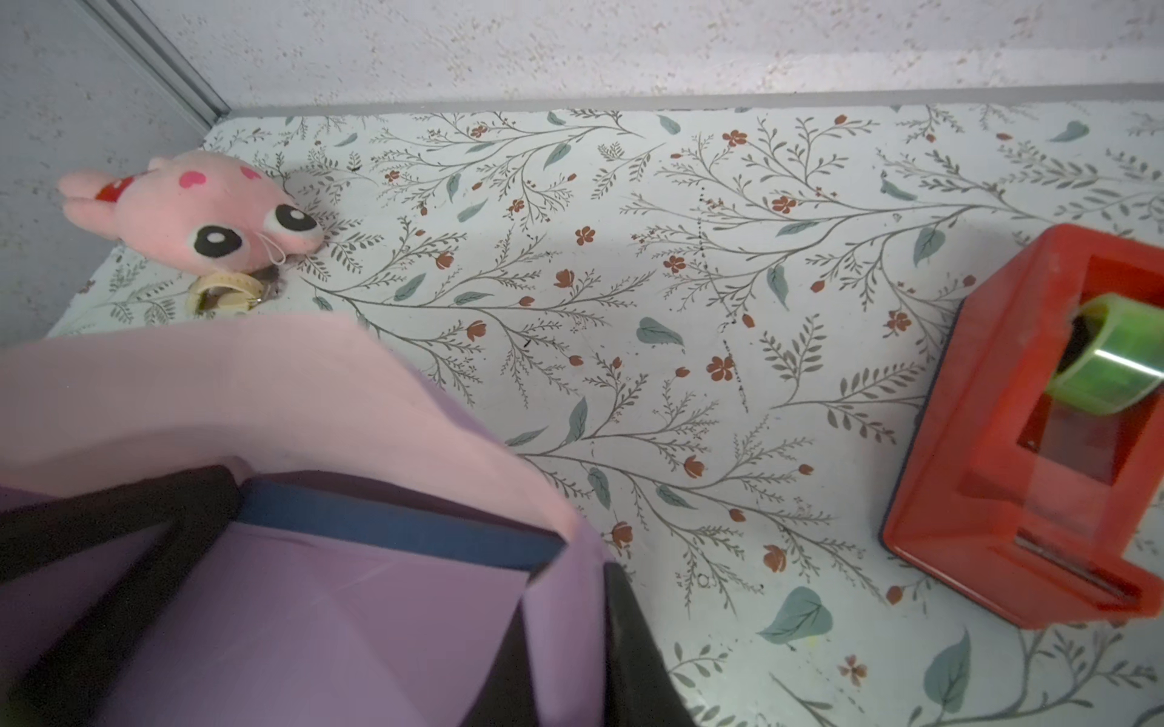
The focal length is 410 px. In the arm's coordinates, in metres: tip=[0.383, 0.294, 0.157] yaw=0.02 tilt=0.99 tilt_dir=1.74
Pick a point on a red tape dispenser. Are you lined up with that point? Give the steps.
Red tape dispenser: pixel (1038, 441)
Spot straight below the gripper: (574, 585)
Error right in the image ≈ 0.173 m
Error up in the image ≈ 0.048 m
Image right, in the arm's axes = (cos(yaw), sin(yaw)) = (cos(0.02), sin(0.02)) = (1.000, 0.020)
Image up, in the arm's axes = (-sin(yaw), cos(yaw)) = (-0.020, 1.000)
Move = error right · image right + error up · image up = 0.173 · (1.000, 0.020) + 0.048 · (-0.020, 1.000) = (0.172, 0.051) m
Goal = tip + move = (0.383, 0.294) + (0.172, 0.051) = (0.555, 0.345) m
Distance to move = √(0.172² + 0.051²) = 0.179 m
Lined up (within 0.02 m)? 0.179 ≥ 0.02, so no
